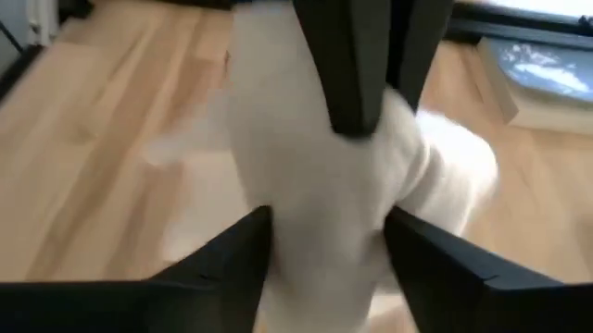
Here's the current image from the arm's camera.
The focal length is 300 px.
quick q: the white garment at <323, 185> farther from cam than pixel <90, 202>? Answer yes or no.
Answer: No.
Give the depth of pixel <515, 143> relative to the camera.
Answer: 29.9 cm.
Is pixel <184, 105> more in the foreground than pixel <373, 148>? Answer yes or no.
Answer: No.
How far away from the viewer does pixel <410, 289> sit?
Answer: 8.6 cm.
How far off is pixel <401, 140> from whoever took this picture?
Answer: 8.6 cm.
